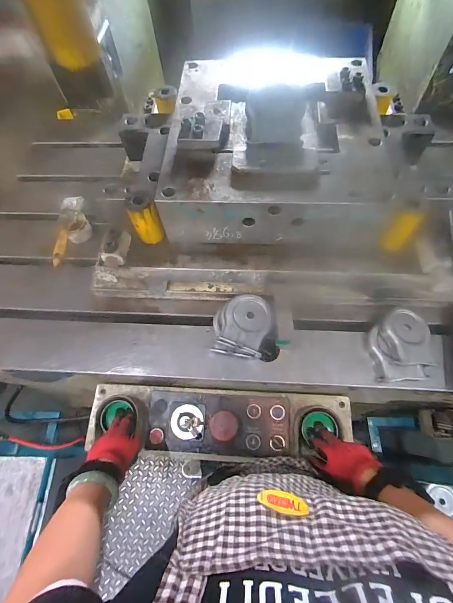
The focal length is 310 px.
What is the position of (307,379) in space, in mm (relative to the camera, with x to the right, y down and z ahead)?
(177, 170, 685)

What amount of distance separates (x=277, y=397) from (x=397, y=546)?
45.6cm

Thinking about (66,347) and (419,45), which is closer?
(66,347)

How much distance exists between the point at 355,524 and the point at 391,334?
43.8 centimetres

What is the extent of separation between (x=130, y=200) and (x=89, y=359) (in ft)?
1.15

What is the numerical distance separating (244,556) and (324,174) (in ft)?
1.66

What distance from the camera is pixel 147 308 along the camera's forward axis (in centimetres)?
74.5

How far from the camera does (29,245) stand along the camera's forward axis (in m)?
0.88

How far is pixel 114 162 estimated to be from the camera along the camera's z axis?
3.623 feet

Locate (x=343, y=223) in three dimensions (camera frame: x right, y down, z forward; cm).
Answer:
(20.8, -13.9, 55.6)

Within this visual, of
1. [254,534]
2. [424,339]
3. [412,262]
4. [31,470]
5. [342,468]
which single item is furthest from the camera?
[31,470]

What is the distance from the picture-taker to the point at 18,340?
687mm

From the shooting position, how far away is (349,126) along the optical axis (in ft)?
1.84

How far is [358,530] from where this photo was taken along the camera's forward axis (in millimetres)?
259

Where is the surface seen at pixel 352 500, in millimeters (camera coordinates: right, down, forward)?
(122, 193, 302)

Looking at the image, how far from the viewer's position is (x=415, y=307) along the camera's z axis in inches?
27.40

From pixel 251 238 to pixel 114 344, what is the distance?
0.38 metres

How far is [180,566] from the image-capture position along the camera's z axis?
227 mm

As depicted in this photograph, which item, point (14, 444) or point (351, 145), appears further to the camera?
point (14, 444)

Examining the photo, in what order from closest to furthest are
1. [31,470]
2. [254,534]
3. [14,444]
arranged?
1. [254,534]
2. [14,444]
3. [31,470]

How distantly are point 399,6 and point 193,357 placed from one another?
1430 millimetres

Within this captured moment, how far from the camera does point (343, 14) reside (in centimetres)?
134.7

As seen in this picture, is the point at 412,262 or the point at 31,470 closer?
the point at 412,262
